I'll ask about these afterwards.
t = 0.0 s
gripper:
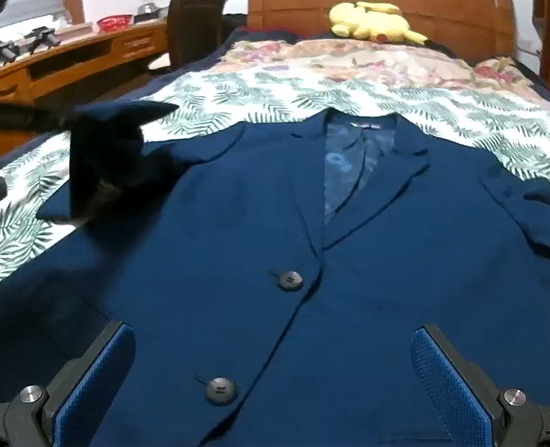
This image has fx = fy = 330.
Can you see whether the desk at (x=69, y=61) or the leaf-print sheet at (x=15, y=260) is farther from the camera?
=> The desk
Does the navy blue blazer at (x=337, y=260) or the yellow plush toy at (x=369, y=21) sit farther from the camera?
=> The yellow plush toy
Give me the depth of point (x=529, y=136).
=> 470 mm
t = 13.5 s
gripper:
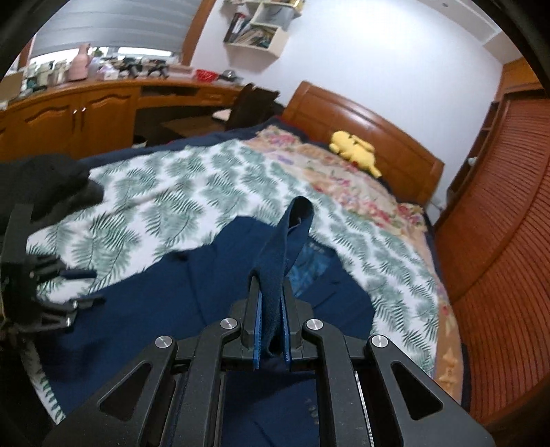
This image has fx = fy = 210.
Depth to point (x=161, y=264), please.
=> 374 mm
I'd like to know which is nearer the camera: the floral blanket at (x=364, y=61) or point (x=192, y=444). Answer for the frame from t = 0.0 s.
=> Point (x=192, y=444)
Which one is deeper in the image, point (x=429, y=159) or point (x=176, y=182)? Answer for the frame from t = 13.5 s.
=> Point (x=429, y=159)
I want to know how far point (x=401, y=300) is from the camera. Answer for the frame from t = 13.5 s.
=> 538 mm
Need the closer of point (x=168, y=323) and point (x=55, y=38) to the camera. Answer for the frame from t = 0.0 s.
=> Point (x=168, y=323)
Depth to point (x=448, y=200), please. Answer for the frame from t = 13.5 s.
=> 1341 mm
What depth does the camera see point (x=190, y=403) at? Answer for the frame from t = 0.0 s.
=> 167 mm
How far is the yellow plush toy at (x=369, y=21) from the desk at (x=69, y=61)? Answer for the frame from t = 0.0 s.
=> 1393 mm
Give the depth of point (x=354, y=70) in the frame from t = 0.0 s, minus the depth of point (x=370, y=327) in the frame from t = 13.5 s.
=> 674 mm
